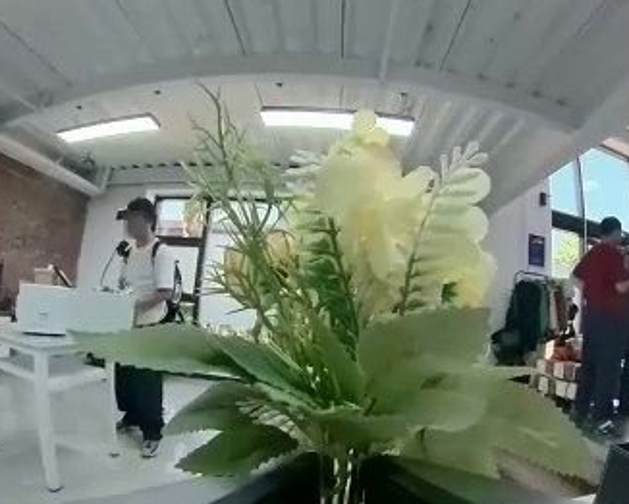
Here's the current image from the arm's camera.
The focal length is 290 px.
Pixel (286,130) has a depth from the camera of 3.1m.
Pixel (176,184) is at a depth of 4.2m.
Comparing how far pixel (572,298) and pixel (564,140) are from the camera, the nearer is pixel (564,140).
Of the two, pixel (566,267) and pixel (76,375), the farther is pixel (566,267).
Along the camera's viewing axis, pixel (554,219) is 3.7m out.
